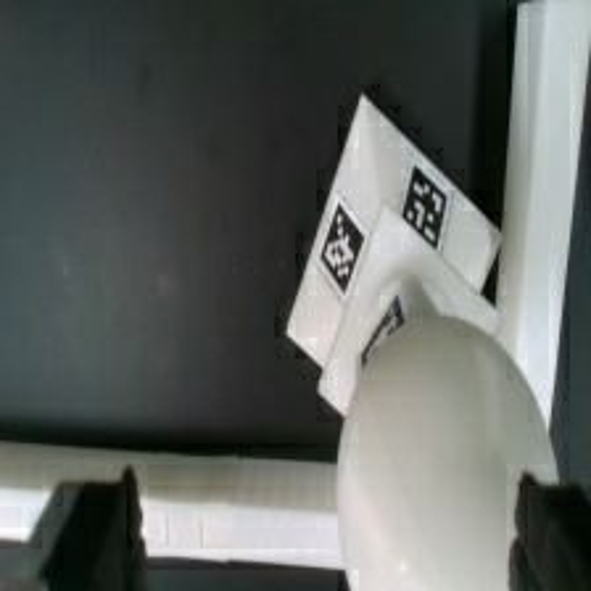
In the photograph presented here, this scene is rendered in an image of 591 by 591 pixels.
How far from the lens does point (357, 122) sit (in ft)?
0.711

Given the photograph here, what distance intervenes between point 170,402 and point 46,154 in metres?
0.109

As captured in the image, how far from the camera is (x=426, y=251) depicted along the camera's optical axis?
6.79 inches

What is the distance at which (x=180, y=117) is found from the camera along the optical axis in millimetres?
233

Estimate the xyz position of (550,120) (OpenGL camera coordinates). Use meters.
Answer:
(0.114, 0.044, -0.190)

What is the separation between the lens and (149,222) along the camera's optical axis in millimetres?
245

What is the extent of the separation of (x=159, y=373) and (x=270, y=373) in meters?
0.070

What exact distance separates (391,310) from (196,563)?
0.621 feet

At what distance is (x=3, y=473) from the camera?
0.264 metres

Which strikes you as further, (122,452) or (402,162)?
(122,452)

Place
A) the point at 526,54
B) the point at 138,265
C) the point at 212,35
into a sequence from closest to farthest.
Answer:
the point at 526,54 < the point at 212,35 < the point at 138,265

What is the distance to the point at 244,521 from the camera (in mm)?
238

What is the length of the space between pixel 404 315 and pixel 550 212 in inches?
3.78

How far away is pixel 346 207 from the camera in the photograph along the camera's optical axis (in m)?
0.219

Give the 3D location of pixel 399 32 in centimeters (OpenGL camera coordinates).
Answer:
(5.2, 7.6, -21.8)

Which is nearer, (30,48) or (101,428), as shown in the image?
(30,48)

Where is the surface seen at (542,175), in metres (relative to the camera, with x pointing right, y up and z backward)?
(0.113, 0.030, -0.195)

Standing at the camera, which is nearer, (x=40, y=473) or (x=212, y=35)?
(x=212, y=35)

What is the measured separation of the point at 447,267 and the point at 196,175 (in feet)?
0.460

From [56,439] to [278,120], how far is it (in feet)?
0.617

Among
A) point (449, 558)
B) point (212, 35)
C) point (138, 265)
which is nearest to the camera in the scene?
point (449, 558)

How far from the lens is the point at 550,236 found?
199mm

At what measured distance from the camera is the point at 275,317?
0.249m
